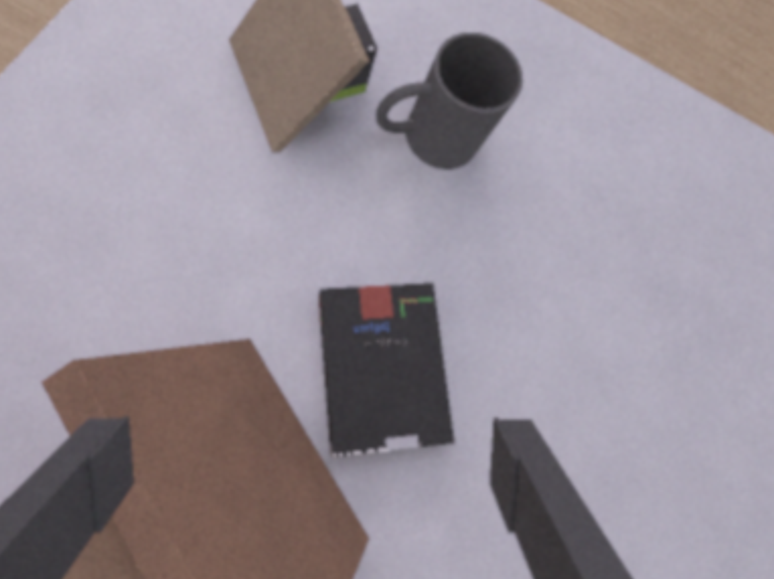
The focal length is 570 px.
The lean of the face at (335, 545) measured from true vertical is 23°.
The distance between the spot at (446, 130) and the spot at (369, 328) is 6.5 inches.
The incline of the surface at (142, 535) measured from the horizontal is 23°.
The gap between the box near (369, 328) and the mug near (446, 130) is 4.3 inches.
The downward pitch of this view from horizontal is 71°.
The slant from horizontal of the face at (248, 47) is 58°.
